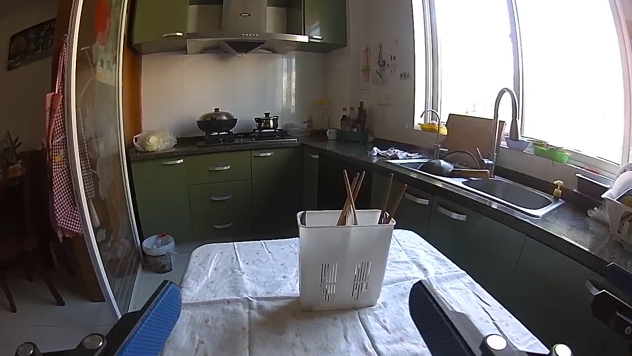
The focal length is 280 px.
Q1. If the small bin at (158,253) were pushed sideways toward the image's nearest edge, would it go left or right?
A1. left

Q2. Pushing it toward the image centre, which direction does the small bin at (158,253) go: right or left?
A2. right

